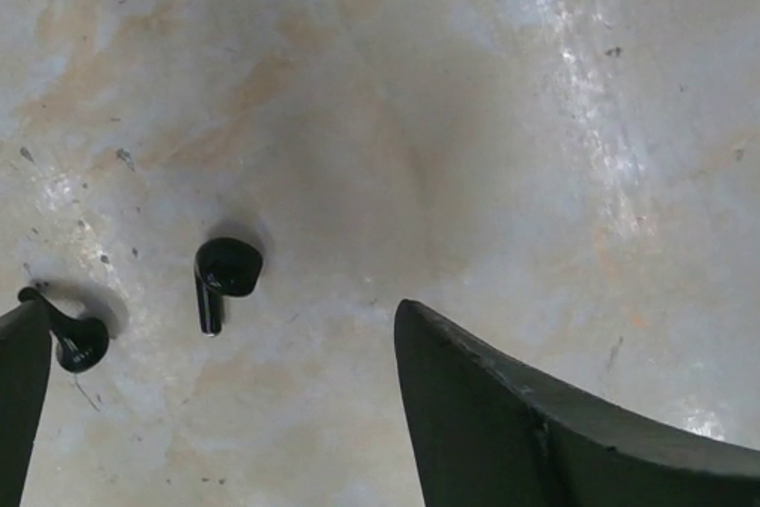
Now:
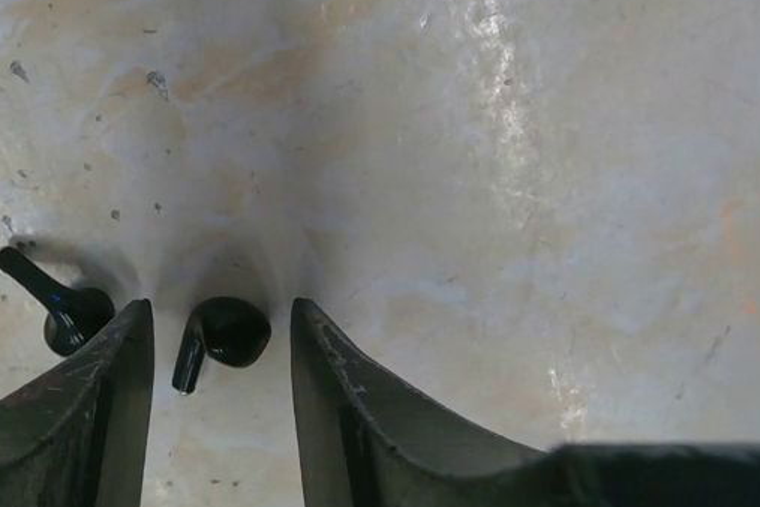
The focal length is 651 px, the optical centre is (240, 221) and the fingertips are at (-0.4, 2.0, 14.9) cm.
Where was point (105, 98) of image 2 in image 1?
[89, 170]
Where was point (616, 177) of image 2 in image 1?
[496, 213]
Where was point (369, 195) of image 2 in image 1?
[295, 236]
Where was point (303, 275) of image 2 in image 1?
[252, 303]
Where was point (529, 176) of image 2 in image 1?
[423, 216]
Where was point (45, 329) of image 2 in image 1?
[56, 351]
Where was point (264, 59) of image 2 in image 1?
[200, 134]
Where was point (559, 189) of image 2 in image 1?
[449, 226]
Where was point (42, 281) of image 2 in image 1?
[53, 313]
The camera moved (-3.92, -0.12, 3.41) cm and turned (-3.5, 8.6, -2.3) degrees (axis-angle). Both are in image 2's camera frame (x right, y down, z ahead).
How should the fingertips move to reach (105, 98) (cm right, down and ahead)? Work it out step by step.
In image 1: (89, 170)
Lens distortion: small
Without the rotation = (89, 170) rotated by (3.5, -8.6, 2.3) degrees = (-17, 118)
Shift in x = -17 - 105 = -122 px
Pixels from centre = -17 - 240 = -257 px
Depth = (focal length * move right - pixels from centre * move ahead) / shift = (651 * (-3.92) - (-257) * 3.41) / (-122) = (-2551.92 - (-876.37)) / (-122) = -1675.55 / (-122) = 13.7 cm
Right of the camera = (x - centre x) * depth / focal length = (105 - 240) * 13.7 / 651 = -2.8 cm
Down from the camera = (y - centre y) * depth / focal length = (98 - 221) * 13.7 / 651 = -2.6 cm
Offset = (right, down, depth) - fingertips = (-2.8, -2.6, 13.7) - (-0.4, 2.0, 14.9) = (-2.4, -4.6, -1.2) cm
Between the fingers? no
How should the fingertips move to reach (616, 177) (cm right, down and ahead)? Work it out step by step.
In image 1: (496, 213)
Lens distortion: small
Without the rotation = (496, 213) rotated by (3.5, -8.6, 2.3) degrees = (390, 182)
Shift in x = 390 - 616 = -226 px
Pixels from centre = 390 - 240 = 150 px
Depth = (focal length * move right - pixels from centre * move ahead) / shift = (651 * (-3.92) - 150 * 3.41) / (-226) = (-2551.92 - 511.5) / (-226) = -3063.42 / (-226) = 13.6 cm
Right of the camera = (x - centre x) * depth / focal length = (616 - 240) * 13.6 / 651 = 7.9 cm
Down from the camera = (y - centre y) * depth / focal length = (177 - 221) * 13.6 / 651 = -0.9 cm
Offset = (right, down, depth) - fingertips = (7.9, -0.9, 13.6) - (-0.4, 2.0, 14.9) = (8.3, -2.9, -1.3) cm
Between the fingers? no
